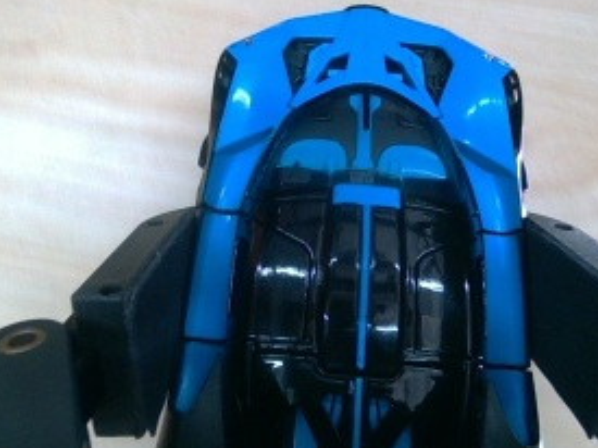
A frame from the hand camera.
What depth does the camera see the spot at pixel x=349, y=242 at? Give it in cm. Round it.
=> 8 centimeters
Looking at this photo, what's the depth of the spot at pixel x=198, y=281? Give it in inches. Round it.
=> 3 inches
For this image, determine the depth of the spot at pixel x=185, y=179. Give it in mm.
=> 159 millimeters
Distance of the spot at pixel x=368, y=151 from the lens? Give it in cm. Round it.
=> 9 centimeters
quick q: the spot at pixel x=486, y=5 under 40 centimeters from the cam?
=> Yes
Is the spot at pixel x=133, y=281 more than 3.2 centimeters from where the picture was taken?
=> Yes
